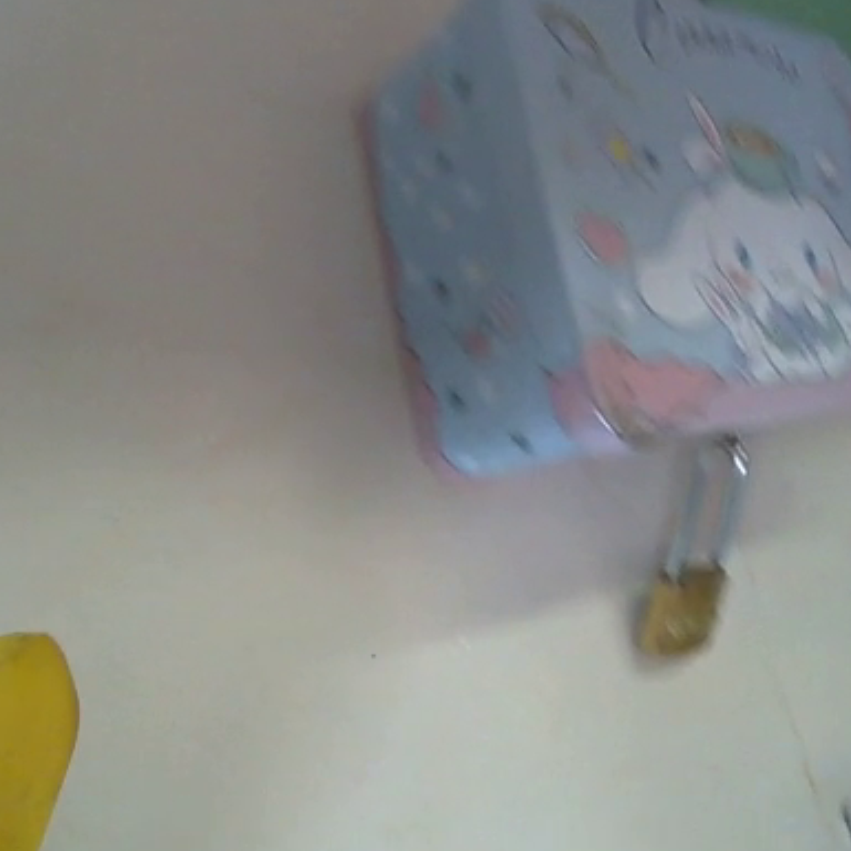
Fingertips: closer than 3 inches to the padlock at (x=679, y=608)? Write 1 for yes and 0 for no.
0
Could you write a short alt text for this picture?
A blurry view of a pastel box decorated with a white cartoon character, with a small lock hanging from it, on a pale surface.
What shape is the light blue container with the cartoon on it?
Boxy, with rounded corners
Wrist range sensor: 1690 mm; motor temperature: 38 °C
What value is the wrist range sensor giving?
The wrist range sensor reads 1690 mm.
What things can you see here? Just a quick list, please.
Decorated box, small padlock, yellow object, pale surface
